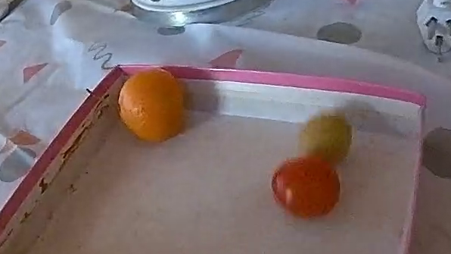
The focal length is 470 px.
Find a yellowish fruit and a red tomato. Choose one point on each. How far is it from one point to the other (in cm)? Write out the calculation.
Yellowish fruit: pixel (327, 133), depth ≈ 21.7 cm
Red tomato: pixel (306, 184), depth ≈ 20.4 cm
Offset in the image plane ≈ 2.7 cm
Depth offset = 21.7 - 20.4 = 1.3 cm
Distance = √(offset in the image plane² + depth offset²) = √(2.7² + 1.3²) = 3.0 cm
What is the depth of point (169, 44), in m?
0.345
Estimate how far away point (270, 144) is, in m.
0.249
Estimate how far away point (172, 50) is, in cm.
33.6
